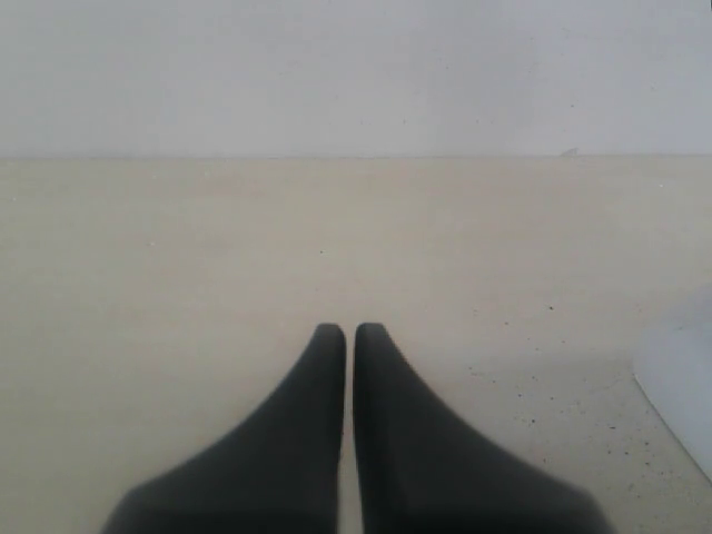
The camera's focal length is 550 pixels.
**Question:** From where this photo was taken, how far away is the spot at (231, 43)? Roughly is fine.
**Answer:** ~610 mm

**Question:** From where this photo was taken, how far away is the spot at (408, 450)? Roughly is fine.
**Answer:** ~65 mm

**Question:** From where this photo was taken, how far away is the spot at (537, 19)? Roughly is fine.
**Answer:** ~619 mm

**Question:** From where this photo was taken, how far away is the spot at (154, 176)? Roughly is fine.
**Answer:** ~636 mm

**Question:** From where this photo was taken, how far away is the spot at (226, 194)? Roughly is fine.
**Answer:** ~605 mm

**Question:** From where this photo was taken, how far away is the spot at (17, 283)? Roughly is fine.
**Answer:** ~459 mm

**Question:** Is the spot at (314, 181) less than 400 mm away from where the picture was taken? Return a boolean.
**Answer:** false

